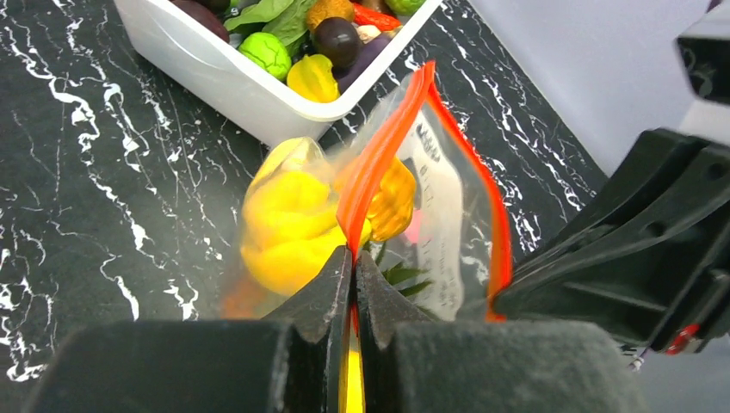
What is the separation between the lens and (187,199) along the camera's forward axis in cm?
42.1

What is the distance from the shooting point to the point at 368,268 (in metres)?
0.12

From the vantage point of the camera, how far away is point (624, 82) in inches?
25.46

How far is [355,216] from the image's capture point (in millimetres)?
136

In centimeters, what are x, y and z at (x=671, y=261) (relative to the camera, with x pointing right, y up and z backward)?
(15.0, -2.5, -17.6)

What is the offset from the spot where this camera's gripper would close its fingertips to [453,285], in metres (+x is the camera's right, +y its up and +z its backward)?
(0.052, -0.021, -0.048)

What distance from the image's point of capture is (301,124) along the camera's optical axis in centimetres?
39.2

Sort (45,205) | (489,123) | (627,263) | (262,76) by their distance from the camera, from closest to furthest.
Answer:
(627,263) → (262,76) → (45,205) → (489,123)

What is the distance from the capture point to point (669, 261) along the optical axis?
6.98 inches

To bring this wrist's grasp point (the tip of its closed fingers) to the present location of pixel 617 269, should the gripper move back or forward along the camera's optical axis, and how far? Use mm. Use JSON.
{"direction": "forward", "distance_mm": 33}

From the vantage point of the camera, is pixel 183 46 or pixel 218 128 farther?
pixel 218 128

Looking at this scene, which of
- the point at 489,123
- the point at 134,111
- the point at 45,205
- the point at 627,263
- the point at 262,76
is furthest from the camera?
the point at 489,123

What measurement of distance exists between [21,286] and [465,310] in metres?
0.40

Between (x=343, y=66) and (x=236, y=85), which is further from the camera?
(x=343, y=66)

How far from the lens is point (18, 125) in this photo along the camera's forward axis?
0.39 m

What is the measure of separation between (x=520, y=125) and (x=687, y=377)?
486mm

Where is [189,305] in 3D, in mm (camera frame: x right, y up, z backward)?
(-175, -99, -384)

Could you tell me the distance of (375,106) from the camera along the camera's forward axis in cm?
56.4

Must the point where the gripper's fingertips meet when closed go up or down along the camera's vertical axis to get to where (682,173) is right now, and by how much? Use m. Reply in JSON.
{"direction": "up", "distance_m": 0.037}

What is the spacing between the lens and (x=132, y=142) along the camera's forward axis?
422 mm

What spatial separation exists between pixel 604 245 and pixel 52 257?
454mm

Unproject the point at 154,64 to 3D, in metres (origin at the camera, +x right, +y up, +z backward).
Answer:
(-0.253, 0.180, -0.457)

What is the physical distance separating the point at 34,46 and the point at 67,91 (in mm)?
68

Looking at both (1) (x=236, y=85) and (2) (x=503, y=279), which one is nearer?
(2) (x=503, y=279)

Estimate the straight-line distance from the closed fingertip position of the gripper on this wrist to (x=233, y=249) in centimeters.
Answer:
30.4

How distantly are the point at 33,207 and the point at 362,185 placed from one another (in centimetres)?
39.8

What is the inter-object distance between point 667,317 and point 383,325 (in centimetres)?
18.0
